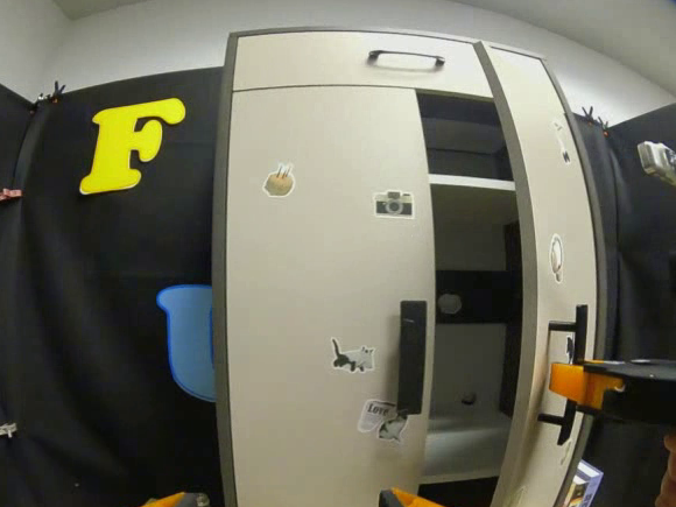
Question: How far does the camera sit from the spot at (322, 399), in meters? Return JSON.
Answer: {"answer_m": 0.424}

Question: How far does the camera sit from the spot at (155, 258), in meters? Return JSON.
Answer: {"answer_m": 0.813}

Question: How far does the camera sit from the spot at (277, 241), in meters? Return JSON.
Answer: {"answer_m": 0.450}

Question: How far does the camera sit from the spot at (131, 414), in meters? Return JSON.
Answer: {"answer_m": 0.747}

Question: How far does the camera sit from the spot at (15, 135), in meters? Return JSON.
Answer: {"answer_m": 0.749}

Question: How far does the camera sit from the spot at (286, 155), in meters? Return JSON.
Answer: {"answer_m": 0.469}

